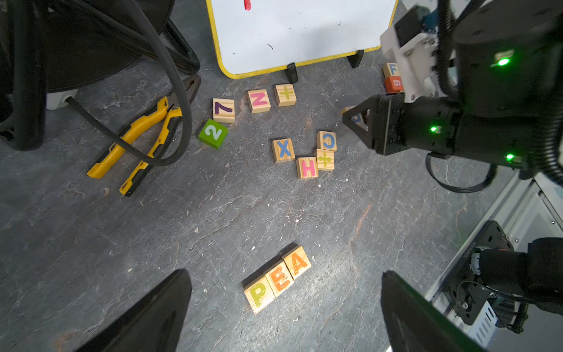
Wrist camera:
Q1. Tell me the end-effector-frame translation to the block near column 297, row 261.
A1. Right 1.8 centimeters, down 13.1 centimeters, forward 12.0 centimeters

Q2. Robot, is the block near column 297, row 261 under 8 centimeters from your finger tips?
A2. No

